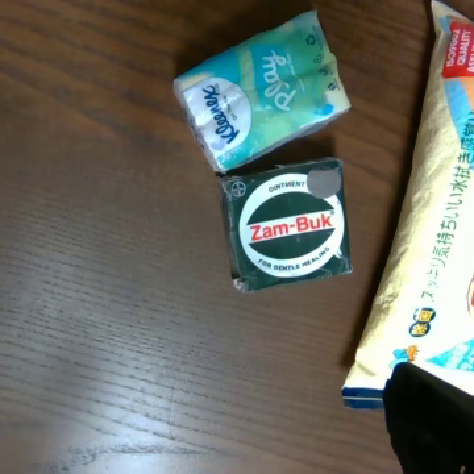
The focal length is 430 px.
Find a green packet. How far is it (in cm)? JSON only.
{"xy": [285, 217], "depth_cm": 22.4}
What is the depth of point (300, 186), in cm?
22.1
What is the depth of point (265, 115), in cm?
20.6
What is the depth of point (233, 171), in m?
0.239
